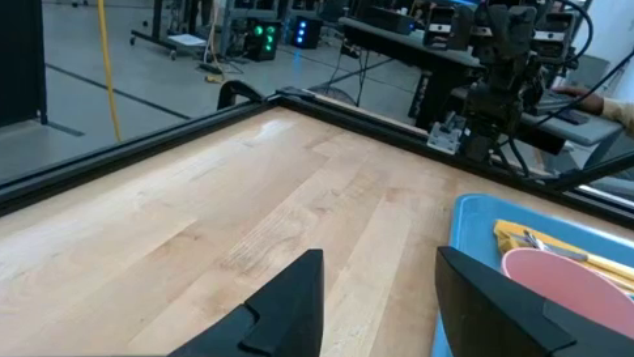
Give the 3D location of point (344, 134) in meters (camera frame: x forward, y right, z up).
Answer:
(0.741, 0.049, 0.077)

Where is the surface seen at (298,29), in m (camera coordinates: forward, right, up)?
(4.428, -0.185, 1.543)

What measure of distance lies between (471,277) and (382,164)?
1.893 feet

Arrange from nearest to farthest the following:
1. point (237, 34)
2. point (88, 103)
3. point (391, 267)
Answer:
point (391, 267)
point (88, 103)
point (237, 34)

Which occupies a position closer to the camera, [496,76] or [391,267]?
[391,267]

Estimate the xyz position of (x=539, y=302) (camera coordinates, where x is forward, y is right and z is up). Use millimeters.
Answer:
(71, 38, -21)

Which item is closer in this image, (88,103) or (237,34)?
(88,103)

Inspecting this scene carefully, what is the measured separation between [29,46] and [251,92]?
2.139m

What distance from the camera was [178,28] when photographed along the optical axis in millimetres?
3948

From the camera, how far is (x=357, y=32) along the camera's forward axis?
133.4 cm

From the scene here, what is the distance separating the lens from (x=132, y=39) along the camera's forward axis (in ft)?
13.643

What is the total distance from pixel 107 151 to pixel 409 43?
1.006 metres

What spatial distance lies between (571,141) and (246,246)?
3.078ft

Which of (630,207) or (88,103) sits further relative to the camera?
(88,103)

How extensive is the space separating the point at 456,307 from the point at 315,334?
0.100 ft

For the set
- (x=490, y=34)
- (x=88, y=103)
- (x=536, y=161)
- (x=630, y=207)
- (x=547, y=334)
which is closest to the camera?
(x=547, y=334)

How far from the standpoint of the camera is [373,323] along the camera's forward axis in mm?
331

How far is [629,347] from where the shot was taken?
5.6 centimetres

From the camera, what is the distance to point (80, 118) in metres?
2.490

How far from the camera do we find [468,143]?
0.723 meters

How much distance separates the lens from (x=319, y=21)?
443.2 centimetres

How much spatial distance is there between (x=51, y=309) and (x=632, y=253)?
0.633 metres

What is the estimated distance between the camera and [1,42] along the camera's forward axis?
6.971ft
